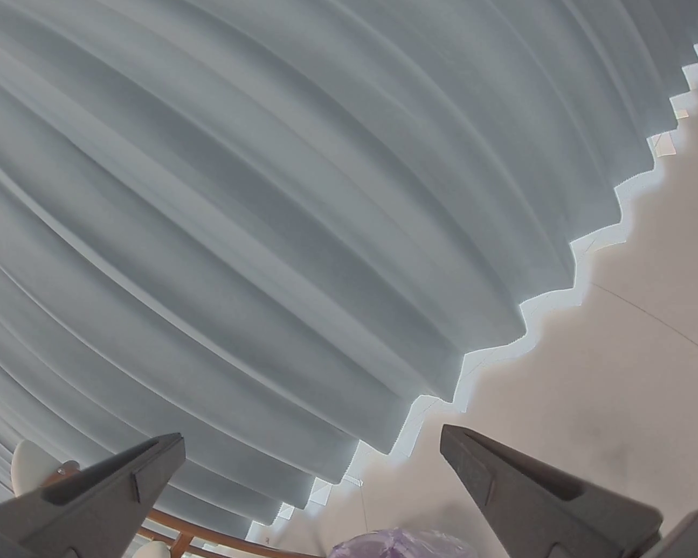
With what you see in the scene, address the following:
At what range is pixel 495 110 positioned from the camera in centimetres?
41.0

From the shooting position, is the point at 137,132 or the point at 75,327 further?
the point at 75,327

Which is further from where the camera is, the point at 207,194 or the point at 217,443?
the point at 217,443

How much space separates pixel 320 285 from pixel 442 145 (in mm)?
315

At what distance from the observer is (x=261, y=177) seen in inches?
18.09

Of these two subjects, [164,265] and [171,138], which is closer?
[171,138]

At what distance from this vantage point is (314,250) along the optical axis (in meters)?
0.49

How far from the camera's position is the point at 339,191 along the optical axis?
1.548ft

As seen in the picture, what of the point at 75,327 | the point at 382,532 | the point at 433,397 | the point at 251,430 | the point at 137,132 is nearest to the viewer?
the point at 382,532

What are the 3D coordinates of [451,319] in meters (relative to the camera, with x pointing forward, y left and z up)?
(0.626, -0.236, -0.091)

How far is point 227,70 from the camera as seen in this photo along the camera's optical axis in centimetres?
35.8

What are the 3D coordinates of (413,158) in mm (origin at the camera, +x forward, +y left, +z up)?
(444, -107, 198)

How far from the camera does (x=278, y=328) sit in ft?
1.85

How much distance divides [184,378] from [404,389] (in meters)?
0.54

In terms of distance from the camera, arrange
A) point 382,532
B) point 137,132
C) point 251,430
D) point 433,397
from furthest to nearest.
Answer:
point 433,397 > point 251,430 > point 137,132 > point 382,532

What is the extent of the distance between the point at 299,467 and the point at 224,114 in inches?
31.97

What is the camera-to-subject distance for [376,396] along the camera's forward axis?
656 millimetres

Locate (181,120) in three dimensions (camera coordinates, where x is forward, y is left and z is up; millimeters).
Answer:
(398, 280, 281)

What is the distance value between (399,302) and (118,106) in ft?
2.13

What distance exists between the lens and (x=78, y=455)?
0.54m

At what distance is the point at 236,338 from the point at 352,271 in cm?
25.9

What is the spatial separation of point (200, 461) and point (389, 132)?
2.843 feet

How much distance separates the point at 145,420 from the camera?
545 millimetres
